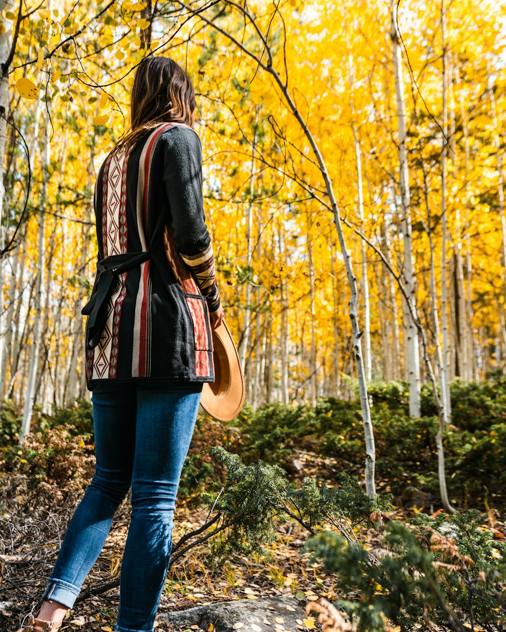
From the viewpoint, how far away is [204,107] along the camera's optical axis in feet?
18.5

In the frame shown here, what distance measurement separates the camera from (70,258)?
11.2 meters

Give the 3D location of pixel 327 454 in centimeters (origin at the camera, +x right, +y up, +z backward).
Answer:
(78, -145, -491)

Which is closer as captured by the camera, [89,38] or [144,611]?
[144,611]

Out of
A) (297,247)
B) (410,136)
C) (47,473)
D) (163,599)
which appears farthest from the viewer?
(297,247)

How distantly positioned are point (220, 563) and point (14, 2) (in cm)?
273

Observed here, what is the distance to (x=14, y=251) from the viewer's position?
7.13 meters

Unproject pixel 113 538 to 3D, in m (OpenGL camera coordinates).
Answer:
(-0.80, -1.28, -2.71)

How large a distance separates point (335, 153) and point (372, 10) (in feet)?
7.65

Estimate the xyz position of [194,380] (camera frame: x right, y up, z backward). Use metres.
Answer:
(-0.17, -0.19, -1.36)

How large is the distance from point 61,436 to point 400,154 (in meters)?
4.94

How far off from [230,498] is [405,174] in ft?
15.5

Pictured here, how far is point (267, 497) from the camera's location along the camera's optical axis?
1810mm

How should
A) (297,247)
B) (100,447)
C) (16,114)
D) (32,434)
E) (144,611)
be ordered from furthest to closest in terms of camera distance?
(297,247)
(16,114)
(32,434)
(100,447)
(144,611)

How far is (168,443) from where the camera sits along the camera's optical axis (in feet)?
4.43

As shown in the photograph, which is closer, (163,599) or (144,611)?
(144,611)

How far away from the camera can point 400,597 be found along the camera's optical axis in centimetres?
100

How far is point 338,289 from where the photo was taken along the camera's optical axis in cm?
1197

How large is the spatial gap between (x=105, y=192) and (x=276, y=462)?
337 centimetres

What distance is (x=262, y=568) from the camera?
2581 millimetres

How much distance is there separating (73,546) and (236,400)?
2.31 feet

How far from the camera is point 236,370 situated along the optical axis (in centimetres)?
178

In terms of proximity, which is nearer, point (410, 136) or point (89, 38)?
point (89, 38)
